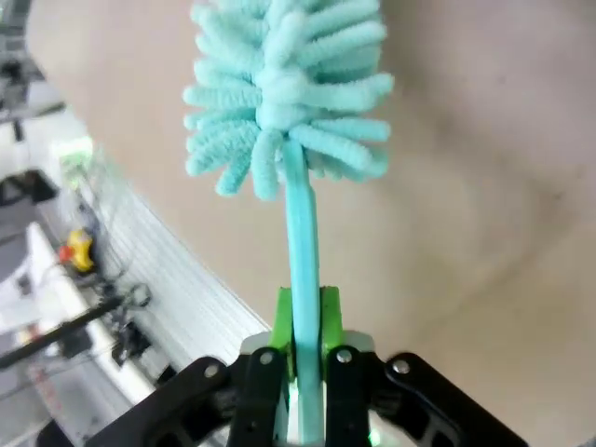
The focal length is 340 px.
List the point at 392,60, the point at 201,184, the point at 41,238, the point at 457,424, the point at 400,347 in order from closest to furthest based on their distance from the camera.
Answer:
the point at 457,424
the point at 392,60
the point at 400,347
the point at 201,184
the point at 41,238

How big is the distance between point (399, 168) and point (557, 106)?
0.122m

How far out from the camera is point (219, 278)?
35.3 centimetres

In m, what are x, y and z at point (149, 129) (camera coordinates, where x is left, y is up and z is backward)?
(0.171, 0.115, -0.348)

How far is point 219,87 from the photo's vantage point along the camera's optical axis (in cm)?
11.8

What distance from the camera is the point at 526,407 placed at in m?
0.218

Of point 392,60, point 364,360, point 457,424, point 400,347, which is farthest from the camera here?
point 400,347

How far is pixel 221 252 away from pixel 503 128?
28.0 cm

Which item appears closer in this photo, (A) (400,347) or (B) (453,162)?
(B) (453,162)

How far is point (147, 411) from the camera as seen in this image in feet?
0.254

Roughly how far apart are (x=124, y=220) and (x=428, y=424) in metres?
0.730

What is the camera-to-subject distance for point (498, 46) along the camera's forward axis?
165 millimetres

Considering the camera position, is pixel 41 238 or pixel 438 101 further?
pixel 41 238

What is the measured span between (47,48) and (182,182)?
1.611ft

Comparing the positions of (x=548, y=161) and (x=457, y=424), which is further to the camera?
(x=548, y=161)

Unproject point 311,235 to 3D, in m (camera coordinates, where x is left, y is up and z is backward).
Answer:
(-0.005, -0.002, -0.114)

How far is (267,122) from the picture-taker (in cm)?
11.3

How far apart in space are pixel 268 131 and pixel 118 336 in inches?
30.67

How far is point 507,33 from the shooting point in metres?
0.159

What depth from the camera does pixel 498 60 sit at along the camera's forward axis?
0.169 metres

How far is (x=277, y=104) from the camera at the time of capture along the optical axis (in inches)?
4.32

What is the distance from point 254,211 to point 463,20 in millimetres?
233

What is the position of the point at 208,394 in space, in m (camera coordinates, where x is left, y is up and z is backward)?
(0.026, -0.048, -0.088)
